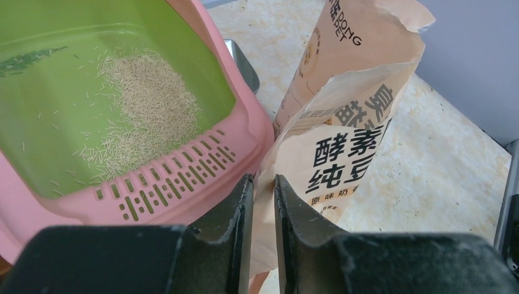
end effector approach distance the bag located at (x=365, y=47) = 92 millimeters
TCP to the litter box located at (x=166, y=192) along tool axis = 43 millimeters
lateral gap from the gripper to the bag = right: 71 millimeters
the litter box left or right of hand = left
